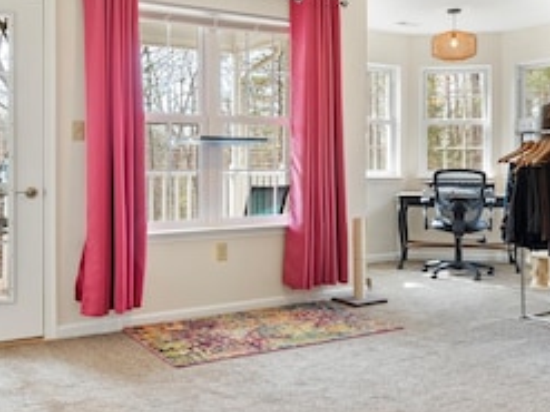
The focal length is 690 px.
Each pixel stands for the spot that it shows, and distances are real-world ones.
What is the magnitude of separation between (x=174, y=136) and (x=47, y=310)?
4.65 ft

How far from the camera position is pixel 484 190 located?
21.8 feet

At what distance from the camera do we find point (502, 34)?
24.7ft

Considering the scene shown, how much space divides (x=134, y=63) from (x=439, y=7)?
3.22m

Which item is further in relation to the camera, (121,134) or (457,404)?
(121,134)

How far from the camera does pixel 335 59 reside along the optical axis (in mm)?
5150

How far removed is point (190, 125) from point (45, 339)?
5.56ft

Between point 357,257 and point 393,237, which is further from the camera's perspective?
point 393,237

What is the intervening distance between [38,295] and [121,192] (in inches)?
31.1

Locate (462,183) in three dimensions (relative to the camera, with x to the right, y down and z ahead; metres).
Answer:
(1.93, -0.23, 6.92)

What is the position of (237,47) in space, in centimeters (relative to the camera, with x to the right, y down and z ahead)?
(-27, -116, 502)

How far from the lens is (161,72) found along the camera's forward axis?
4.79 meters

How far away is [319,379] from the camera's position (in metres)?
3.48

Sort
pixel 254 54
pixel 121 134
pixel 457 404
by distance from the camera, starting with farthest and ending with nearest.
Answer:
pixel 254 54 → pixel 121 134 → pixel 457 404

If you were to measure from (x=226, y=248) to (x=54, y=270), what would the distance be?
120cm

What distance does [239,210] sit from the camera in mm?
5124

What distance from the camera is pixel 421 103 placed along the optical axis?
25.5 ft

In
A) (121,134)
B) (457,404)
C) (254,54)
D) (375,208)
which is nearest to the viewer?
(457,404)

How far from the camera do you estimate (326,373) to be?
359 centimetres

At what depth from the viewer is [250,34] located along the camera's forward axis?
5055mm

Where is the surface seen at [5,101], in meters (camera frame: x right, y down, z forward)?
(-1.58, -0.63, 4.16)

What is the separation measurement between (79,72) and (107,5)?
0.45 meters

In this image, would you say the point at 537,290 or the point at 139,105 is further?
the point at 537,290
